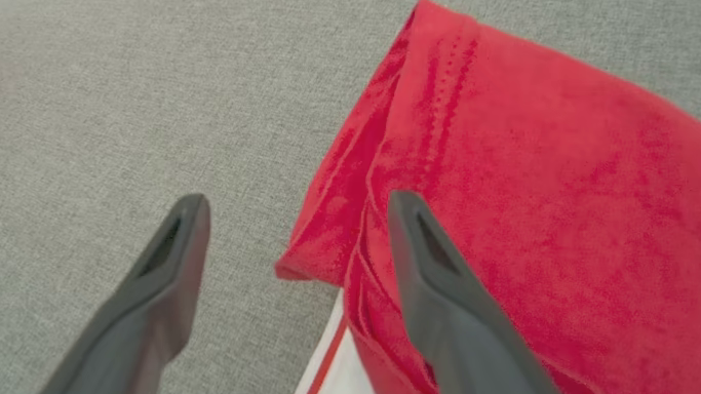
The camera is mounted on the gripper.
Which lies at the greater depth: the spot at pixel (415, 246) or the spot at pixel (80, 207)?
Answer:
the spot at pixel (80, 207)
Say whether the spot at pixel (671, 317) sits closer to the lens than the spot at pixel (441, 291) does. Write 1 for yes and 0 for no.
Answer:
0
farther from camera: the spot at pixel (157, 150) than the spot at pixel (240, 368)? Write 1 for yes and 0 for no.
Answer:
1
